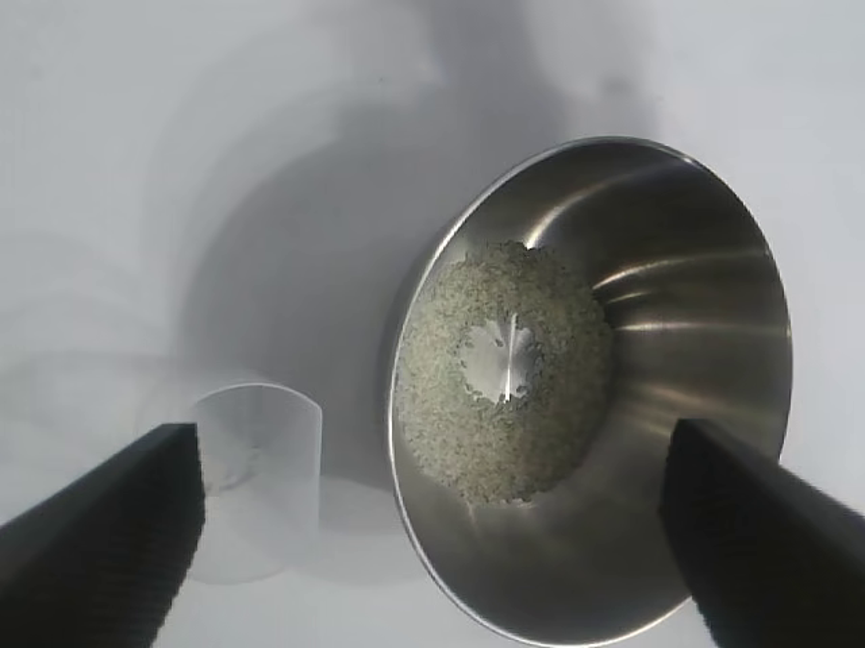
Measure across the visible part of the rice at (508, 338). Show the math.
Real span ~ 13.8 cm
Edges: (482, 502), (523, 246)
Span in the image = sqrt((523 - 482)**2 + (502 - 246)**2) = 259 px
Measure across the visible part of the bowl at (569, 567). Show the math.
Real span ~ 20.4 cm
Edges: (449, 596), (715, 176)
Span in the image = sqrt((715 - 449)**2 + (596 - 176)**2) = 497 px
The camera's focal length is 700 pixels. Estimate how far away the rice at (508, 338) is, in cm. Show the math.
Distance = focal length * real span / span in the image = 700 * 13.8 / 259 = 37.3 cm
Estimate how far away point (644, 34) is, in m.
0.413
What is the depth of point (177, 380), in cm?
30.9
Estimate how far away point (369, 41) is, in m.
0.341
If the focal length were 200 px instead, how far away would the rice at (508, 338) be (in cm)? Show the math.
Distance = focal length * real span / span in the image = 200 * 13.8 / 259 = 10.7 cm
